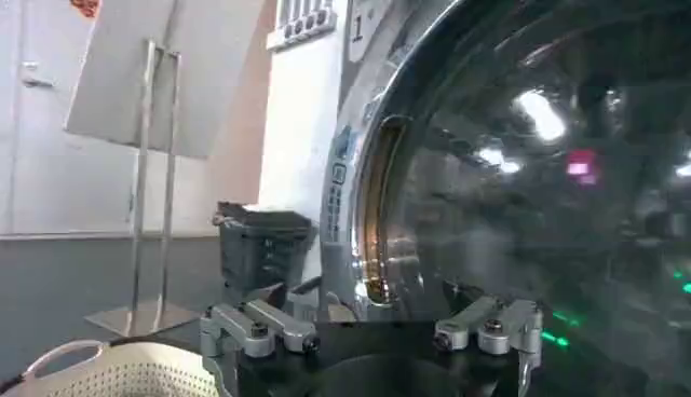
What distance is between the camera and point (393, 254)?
0.40 m

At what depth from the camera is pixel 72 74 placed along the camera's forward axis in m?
2.48

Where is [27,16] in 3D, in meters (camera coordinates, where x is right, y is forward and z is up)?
(-2.055, 2.267, 1.203)

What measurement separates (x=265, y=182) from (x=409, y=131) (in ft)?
5.95

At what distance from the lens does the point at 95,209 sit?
103.98 inches

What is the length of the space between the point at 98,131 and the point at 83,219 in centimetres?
185.7

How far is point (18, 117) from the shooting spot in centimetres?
229.2

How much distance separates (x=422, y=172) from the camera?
400mm

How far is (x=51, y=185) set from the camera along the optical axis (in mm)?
2443

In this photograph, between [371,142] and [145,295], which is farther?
[145,295]

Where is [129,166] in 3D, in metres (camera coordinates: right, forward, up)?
(-1.726, 2.774, 0.304)

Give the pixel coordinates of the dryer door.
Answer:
[519,162]

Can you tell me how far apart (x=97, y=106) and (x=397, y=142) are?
1.16 meters

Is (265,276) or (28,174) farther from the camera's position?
(28,174)

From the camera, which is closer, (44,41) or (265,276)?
(265,276)

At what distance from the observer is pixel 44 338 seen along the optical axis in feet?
3.59

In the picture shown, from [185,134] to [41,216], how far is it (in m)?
1.77

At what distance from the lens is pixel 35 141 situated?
2.36 m
